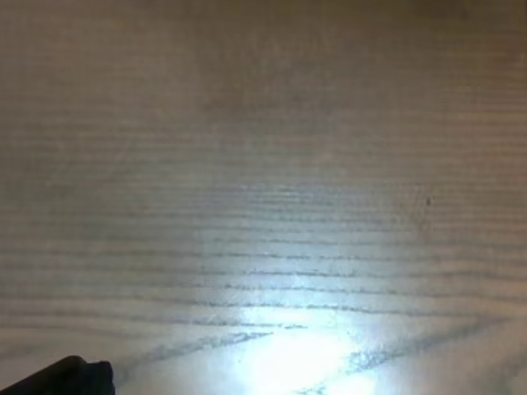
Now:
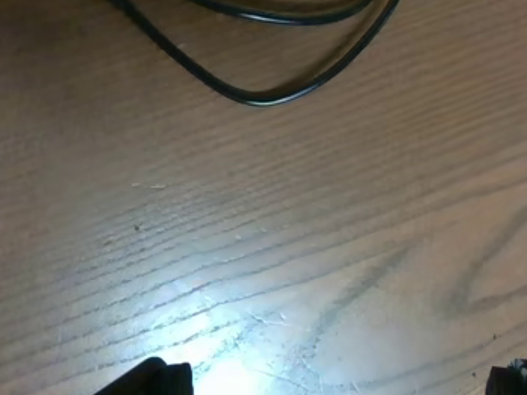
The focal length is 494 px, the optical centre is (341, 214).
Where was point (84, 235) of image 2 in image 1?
[386, 190]
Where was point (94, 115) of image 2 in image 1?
[441, 90]
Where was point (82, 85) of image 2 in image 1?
[444, 61]
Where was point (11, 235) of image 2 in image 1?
[332, 168]
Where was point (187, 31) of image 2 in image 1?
out of view
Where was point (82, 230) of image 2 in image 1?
[386, 186]
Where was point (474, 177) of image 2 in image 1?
out of view
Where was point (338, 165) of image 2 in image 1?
out of view
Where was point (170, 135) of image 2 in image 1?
[492, 130]
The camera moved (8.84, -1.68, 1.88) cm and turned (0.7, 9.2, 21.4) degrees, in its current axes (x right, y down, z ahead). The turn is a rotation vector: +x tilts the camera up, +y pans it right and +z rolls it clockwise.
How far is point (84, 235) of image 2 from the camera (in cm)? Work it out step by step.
Match in image 1: (386, 190)
Lens distortion: small
With the camera's turn undone = (386, 190) rotated by (-0.7, -9.2, -21.4) degrees = (298, 196)
Disparity in x = 298 - 84 = 214 px
Pixels from centre = 298 - 341 = -43 px
Depth = (focal length * move right - pixels from centre * move ahead) / disparity = (494 * 8.84 - (-43) * 1.88) / 214 = (4366.96 - (-80.84)) / 214 = 4447.8 / 214 = 20.8 cm
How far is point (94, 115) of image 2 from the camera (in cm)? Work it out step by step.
Match in image 1: (441, 90)
Lens distortion: small
With the camera's turn undone = (441, 90) rotated by (-0.7, -9.2, -21.4) degrees = (312, 85)
Disparity in x = 312 - 94 = 218 px
Pixels from centre = 312 - 341 = -29 px
Depth = (focal length * move right - pixels from centre * move ahead) / disparity = (494 * 8.84 - (-29) * 1.88) / 218 = (4366.96 - (-54.52)) / 218 = 4421.48 / 218 = 20.3 cm
